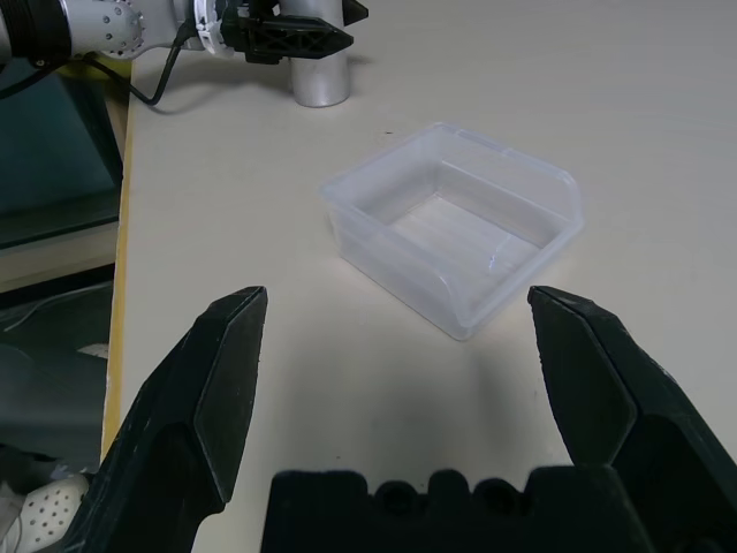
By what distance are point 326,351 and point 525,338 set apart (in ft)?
0.29

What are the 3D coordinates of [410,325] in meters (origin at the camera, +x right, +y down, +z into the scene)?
(0.024, 0.023, 0.213)

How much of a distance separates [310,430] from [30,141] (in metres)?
1.67

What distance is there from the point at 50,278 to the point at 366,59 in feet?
4.14

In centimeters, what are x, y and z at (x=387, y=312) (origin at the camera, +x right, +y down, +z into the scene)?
(1.3, 1.7, 22.0)

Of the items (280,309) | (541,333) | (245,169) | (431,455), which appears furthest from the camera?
(245,169)

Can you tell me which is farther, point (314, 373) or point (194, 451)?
point (314, 373)

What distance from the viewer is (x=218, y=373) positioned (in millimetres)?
87

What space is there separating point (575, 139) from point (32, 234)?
1.65 metres

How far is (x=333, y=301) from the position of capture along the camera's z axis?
22.8cm

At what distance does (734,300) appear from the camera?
0.672ft

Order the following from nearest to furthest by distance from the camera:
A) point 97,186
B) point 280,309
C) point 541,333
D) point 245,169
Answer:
1. point 541,333
2. point 280,309
3. point 245,169
4. point 97,186

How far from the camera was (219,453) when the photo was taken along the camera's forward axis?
84mm

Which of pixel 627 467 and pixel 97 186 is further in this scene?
pixel 97 186

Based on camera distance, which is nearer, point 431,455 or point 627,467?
point 627,467

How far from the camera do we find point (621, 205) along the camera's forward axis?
10.35 inches

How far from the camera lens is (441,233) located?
0.868 feet

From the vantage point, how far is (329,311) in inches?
8.76

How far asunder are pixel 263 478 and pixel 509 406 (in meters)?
0.10

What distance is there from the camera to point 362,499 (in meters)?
0.06

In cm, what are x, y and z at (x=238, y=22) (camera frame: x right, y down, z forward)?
(-9.6, -20.3, 35.8)

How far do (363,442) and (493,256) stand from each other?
0.13 metres

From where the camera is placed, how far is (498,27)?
522 mm
